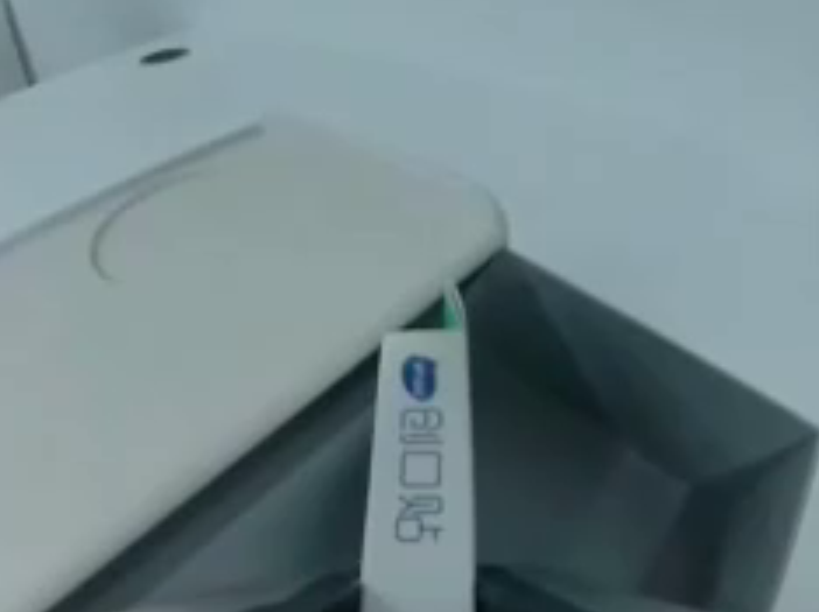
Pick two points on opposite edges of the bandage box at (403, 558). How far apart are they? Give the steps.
Physical size ≈ 2.2 cm
Endpoints: (360, 557), (472, 561)
Size in the image = √((472 − 360)² + (561 − 557)²) = 112 px
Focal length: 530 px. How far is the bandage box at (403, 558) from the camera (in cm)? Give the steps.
Depth = focal length × physical size / size in the image = 530 × 2.2 / 112 = 10.4 cm
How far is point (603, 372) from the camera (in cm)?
18.1
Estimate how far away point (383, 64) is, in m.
0.539
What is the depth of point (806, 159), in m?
0.342
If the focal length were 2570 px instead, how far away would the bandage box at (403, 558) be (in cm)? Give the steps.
Depth = focal length × physical size / size in the image = 2570 × 2.2 / 112 = 50.5 cm
